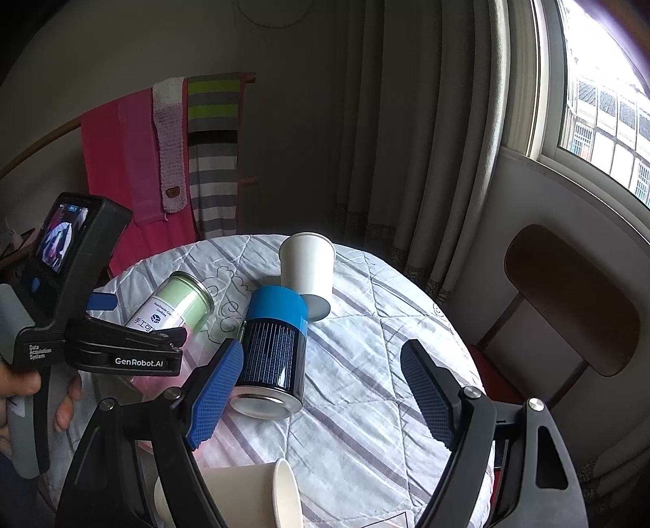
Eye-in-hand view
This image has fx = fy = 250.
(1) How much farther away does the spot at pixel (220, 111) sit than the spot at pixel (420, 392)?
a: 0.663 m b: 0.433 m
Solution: a
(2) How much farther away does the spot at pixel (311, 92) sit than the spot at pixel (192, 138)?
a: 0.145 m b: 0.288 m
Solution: b
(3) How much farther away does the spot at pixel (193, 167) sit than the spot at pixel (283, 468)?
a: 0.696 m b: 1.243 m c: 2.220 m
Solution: a
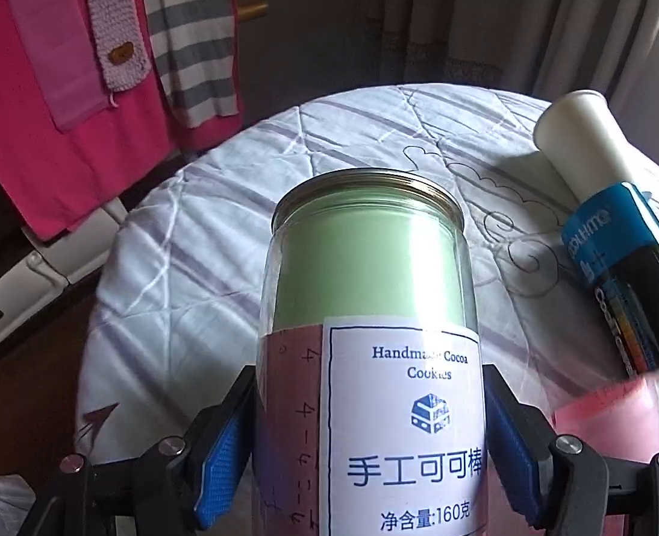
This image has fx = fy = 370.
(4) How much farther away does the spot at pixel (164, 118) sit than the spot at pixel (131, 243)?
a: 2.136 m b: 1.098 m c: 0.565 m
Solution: c
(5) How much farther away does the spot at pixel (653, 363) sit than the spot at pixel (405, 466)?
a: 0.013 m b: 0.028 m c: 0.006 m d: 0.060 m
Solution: d
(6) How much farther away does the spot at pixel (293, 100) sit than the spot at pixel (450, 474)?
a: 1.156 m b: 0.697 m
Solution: a
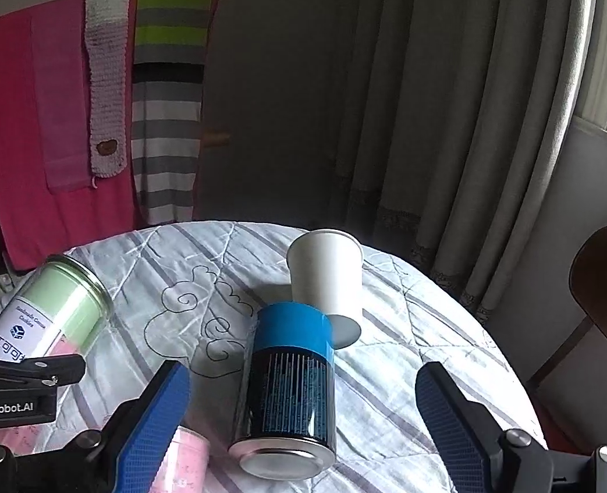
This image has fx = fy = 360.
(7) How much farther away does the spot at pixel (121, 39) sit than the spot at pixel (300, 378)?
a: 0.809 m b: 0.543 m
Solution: b
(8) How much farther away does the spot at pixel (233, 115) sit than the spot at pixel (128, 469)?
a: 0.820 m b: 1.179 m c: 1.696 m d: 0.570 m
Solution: b
